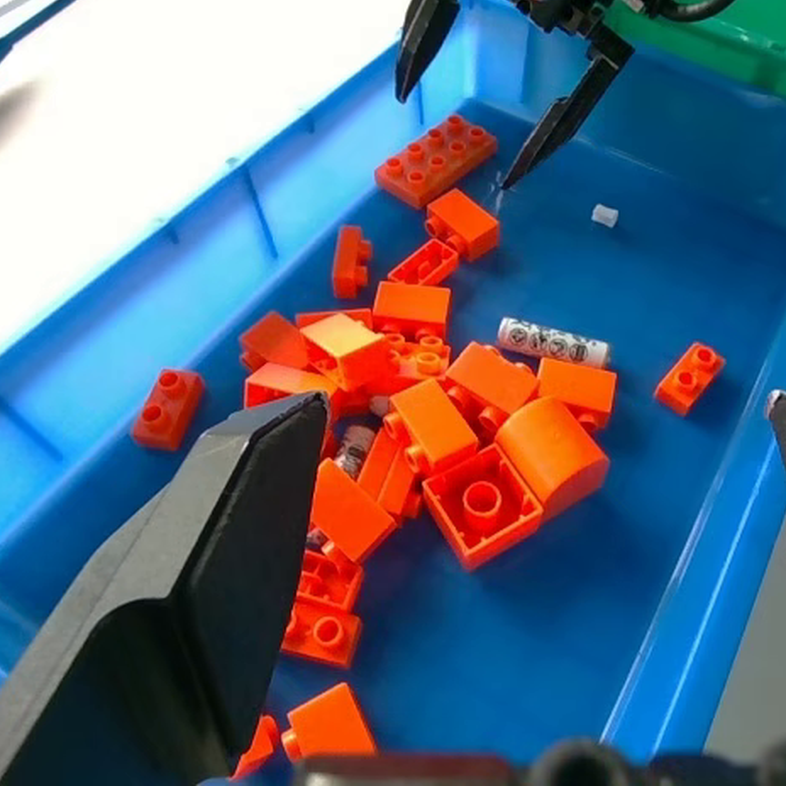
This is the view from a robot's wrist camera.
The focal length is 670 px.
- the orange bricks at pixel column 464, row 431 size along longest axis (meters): 0.030
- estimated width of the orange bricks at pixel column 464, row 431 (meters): 0.021
